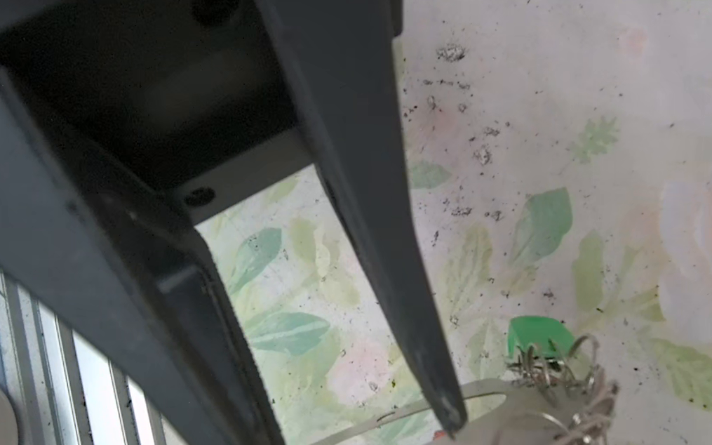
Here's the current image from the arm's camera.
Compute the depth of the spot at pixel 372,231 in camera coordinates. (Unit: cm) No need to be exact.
Roughly 8 centimetres from the viewpoint.
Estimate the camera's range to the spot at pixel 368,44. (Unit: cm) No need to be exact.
8 centimetres or so.
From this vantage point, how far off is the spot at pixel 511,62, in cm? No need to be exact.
The camera is 32 centimetres from the spot at pixel 511,62.
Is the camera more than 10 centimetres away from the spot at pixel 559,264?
yes
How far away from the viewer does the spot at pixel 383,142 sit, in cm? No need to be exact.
8 centimetres from the camera.
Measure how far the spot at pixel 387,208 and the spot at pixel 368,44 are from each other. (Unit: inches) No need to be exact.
Around 1 inch, point to point.
